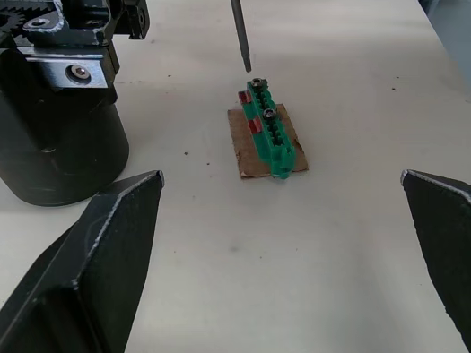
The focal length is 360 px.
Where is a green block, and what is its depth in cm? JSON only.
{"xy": [275, 148], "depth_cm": 13.2}
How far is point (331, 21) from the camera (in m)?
0.225
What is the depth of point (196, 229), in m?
0.127
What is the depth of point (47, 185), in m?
0.121
